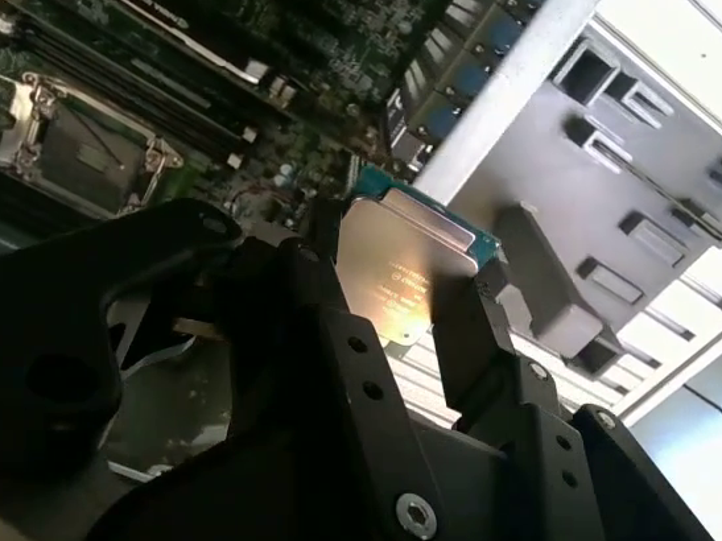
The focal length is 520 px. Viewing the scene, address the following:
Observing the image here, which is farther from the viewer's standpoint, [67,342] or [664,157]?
[664,157]

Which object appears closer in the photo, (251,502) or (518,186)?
(251,502)

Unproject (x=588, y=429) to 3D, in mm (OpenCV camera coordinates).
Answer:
(48, 34, 108)

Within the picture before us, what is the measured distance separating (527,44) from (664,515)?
0.488ft

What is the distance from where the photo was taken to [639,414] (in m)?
0.51

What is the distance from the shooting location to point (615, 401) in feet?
1.64

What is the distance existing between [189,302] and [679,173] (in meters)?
0.39

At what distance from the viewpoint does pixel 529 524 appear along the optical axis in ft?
0.24

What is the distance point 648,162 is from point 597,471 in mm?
333

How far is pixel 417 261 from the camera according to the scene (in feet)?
0.47

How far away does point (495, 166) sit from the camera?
0.37m

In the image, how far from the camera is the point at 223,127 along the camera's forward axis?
334 mm

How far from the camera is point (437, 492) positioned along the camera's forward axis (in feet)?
0.22

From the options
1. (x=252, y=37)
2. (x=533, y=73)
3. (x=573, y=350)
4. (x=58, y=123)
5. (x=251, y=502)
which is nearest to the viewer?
(x=251, y=502)

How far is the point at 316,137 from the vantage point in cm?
34.7

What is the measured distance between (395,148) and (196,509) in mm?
204

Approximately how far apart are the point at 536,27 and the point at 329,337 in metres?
0.14

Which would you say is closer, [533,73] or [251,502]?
[251,502]

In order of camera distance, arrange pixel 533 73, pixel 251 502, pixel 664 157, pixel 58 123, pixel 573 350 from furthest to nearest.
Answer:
pixel 664 157 → pixel 58 123 → pixel 573 350 → pixel 533 73 → pixel 251 502

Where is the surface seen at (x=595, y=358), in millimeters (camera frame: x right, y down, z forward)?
(199, 74, 430)

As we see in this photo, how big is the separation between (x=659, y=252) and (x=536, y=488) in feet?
1.26

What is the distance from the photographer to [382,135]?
286mm

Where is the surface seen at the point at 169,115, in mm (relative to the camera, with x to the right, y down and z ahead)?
(-122, -99, 338)
